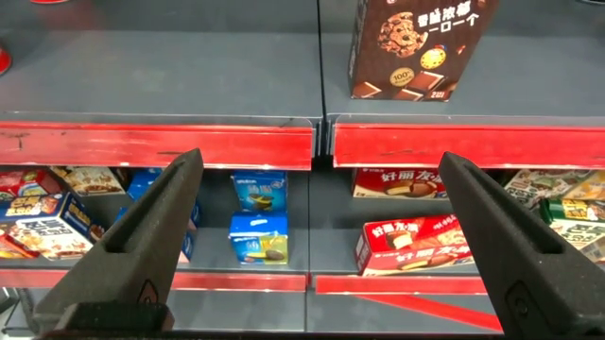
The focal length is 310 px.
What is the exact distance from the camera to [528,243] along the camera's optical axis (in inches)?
3.22

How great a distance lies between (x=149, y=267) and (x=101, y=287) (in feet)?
0.04

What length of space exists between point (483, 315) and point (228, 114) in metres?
0.95

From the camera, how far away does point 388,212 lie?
2.257 feet

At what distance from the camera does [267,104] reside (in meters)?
0.29

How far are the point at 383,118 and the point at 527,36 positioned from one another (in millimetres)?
231

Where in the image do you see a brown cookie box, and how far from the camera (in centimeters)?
(415, 47), 24.2 centimeters

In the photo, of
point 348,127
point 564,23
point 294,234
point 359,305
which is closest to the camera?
point 348,127

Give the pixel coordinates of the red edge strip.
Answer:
(189, 146)

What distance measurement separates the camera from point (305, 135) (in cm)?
27.8

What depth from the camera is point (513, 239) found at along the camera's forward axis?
0.269ft

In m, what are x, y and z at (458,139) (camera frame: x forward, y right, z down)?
(0.277, 0.142, -0.027)

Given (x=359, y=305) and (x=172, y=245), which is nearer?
(x=172, y=245)

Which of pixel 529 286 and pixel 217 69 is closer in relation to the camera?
pixel 529 286

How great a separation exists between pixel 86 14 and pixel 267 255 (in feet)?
1.51

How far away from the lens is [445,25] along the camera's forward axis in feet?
0.75

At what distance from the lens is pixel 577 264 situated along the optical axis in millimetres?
73

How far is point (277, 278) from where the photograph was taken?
61.1cm

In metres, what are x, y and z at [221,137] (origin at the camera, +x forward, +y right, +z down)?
(0.280, -0.072, -0.029)
